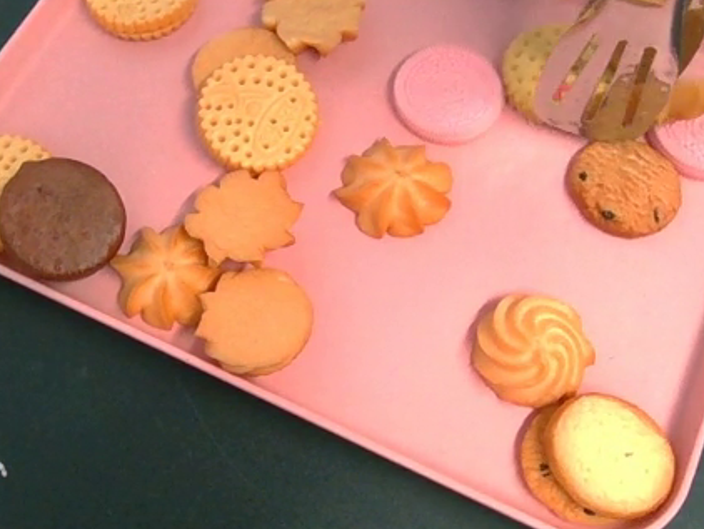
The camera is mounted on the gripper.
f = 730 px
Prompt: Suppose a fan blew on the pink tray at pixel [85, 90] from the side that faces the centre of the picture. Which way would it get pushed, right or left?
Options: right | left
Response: left

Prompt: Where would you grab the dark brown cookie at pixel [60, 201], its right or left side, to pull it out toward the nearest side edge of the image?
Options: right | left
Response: left

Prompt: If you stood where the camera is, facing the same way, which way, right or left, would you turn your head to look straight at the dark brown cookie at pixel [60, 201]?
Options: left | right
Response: left

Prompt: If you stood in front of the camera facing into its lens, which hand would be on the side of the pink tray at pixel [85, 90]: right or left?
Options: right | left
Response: right

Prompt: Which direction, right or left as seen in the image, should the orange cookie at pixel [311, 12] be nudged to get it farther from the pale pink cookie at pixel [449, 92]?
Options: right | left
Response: left

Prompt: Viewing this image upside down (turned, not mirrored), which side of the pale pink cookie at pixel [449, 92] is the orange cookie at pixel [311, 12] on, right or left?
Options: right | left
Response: right

